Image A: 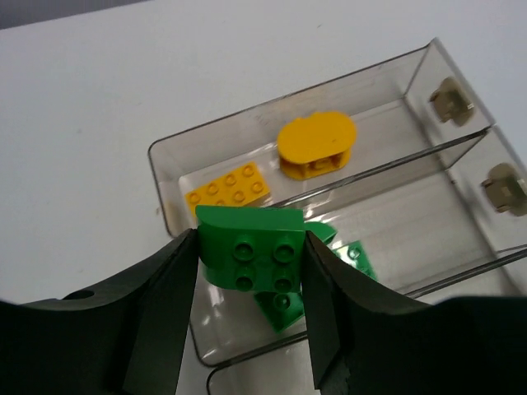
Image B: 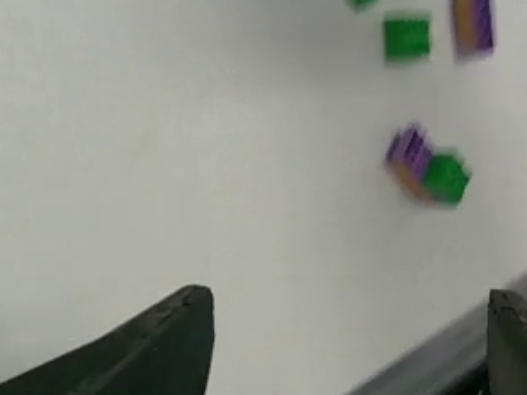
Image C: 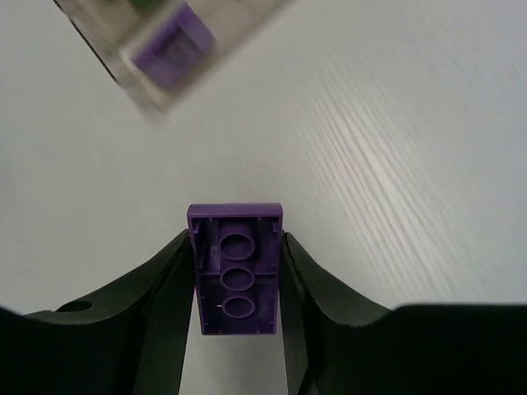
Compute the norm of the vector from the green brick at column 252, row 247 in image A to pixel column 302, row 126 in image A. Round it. About 16 cm
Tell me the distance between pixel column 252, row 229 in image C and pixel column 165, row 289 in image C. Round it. About 5 cm
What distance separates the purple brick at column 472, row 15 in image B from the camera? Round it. About 57 cm
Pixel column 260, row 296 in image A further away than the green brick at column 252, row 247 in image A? Yes
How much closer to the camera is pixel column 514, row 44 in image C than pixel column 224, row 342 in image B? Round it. 16 cm
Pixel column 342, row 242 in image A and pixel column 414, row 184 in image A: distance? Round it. About 8 cm
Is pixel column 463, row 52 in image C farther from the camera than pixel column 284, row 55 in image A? No
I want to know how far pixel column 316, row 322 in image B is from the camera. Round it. About 48 cm
